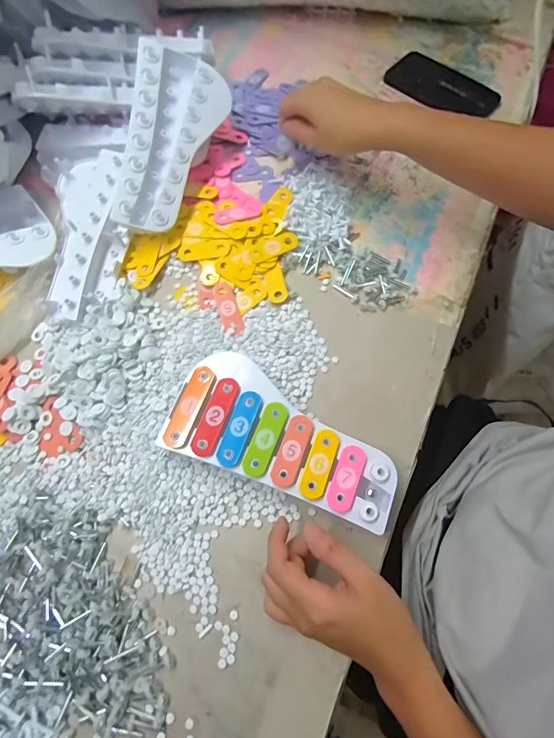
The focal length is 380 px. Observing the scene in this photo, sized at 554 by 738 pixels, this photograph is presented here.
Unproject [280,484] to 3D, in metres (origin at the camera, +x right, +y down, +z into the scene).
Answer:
(0.004, 0.107, 0.351)

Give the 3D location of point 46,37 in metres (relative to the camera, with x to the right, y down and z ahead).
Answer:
(-0.282, -0.405, 0.465)

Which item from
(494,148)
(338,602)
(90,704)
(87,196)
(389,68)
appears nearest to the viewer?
(338,602)

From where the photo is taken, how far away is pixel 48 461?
0.398 metres

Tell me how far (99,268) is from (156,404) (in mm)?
184

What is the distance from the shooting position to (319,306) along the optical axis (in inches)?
17.72

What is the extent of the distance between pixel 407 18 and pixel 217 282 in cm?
58.5

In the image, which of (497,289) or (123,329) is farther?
(497,289)

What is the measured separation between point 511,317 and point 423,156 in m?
0.409

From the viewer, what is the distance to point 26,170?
1.694ft

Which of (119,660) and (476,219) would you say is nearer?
(119,660)

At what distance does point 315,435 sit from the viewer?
1.194ft

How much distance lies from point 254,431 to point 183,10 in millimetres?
720

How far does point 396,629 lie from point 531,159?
1.394 feet

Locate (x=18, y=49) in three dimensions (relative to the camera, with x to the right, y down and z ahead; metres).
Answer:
(-0.343, -0.424, 0.505)

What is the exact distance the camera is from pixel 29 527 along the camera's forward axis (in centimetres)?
37.3

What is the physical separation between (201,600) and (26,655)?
0.157m

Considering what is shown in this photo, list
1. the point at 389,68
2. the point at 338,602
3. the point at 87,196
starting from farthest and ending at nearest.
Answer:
the point at 389,68
the point at 87,196
the point at 338,602

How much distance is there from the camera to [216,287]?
453 mm

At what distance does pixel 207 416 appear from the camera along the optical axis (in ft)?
1.219

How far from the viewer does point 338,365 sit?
0.424 m

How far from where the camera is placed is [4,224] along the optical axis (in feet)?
1.551

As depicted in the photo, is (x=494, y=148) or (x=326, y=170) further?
(x=326, y=170)
